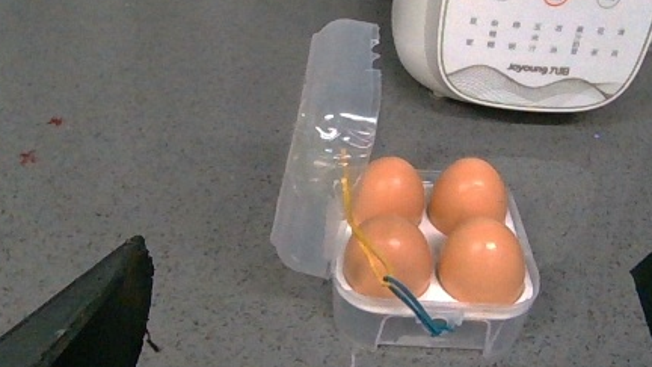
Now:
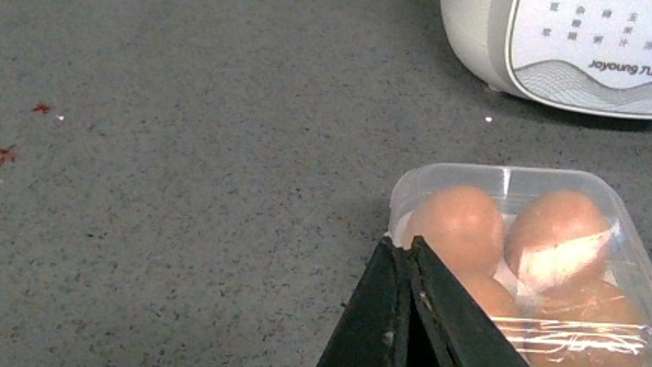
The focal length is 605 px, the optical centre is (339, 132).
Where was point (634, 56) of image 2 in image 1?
[543, 59]
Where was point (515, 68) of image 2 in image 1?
[447, 73]
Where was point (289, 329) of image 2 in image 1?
[257, 276]
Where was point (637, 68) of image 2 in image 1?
[547, 69]
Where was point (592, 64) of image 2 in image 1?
[510, 67]
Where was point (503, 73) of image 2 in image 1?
[439, 78]
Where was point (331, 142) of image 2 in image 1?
hidden
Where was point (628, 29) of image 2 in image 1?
[535, 37]
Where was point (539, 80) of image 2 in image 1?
[468, 83]
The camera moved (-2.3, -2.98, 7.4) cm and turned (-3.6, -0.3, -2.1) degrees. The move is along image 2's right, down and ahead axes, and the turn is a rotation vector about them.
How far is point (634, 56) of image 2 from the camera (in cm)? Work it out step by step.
Match in image 1: (543, 59)
Lens distortion: small
Corrected for the turn = (543, 59) rotated by (3.6, 0.3, 2.1) degrees = (552, 28)
Shift in x = 552 - 634 = -82 px
Pixels from centre = 552 - 339 = 213 px
Depth = (focal length × move right - pixels from centre × move ahead) / shift = (605 × (-2.3) - 213 × 7.4) / (-82) = (-1391.5 - 1576.2) / (-82) = -2967.7 / (-82) = 36.2 cm
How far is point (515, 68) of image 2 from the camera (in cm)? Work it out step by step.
Match in image 1: (447, 73)
Lens distortion: small
Corrected for the turn = (447, 73) rotated by (3.6, 0.3, 2.1) degrees = (454, 38)
Shift in x = 454 - 515 = -61 px
Pixels from centre = 454 - 339 = 115 px
Depth = (focal length × move right - pixels from centre × move ahead) / shift = (605 × (-2.3) - 115 × 7.4) / (-61) = (-1391.5 - 851) / (-61) = -2242.5 / (-61) = 36.8 cm
